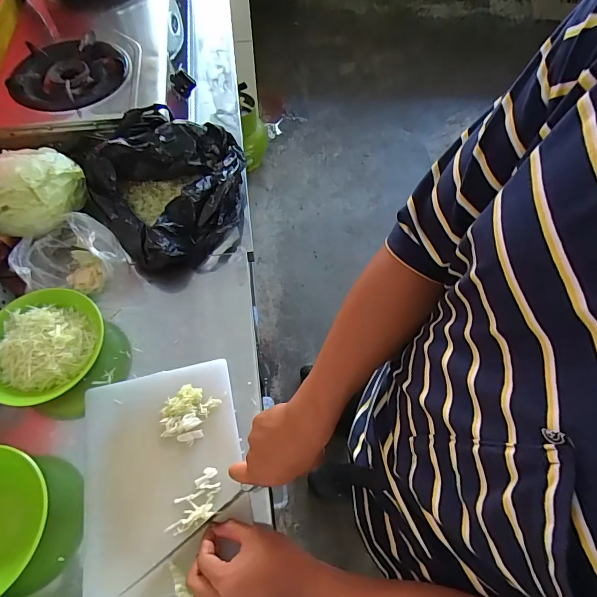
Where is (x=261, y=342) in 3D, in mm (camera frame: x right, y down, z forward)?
(-134, 162, 1405)

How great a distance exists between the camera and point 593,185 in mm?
198

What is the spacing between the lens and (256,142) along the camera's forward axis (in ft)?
5.382

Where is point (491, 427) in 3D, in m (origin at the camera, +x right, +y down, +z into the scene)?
(0.126, 0.084, 0.251)

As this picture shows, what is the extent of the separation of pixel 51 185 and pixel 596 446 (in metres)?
0.740

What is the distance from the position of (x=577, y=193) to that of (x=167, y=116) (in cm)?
68.9

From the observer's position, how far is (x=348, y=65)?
2099 millimetres

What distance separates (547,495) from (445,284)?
0.212m

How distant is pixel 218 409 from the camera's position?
1.817 feet

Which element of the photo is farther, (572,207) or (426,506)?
(426,506)

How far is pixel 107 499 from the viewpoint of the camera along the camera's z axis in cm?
49.9

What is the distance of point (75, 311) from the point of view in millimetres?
587

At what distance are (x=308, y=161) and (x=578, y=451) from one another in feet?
5.806

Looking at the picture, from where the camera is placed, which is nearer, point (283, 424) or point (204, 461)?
point (283, 424)

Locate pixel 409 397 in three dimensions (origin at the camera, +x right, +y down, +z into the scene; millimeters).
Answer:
(102, 91, 354)

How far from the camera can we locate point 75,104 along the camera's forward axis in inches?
27.38

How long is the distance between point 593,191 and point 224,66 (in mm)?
923

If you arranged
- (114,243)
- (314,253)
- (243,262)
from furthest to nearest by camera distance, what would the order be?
(314,253) > (243,262) > (114,243)

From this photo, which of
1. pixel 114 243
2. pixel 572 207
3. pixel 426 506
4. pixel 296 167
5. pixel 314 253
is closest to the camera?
pixel 572 207

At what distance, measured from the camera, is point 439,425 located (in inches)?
12.08

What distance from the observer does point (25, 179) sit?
0.603 metres

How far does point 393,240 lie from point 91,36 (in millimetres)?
771

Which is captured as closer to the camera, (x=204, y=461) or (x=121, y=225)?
(x=204, y=461)
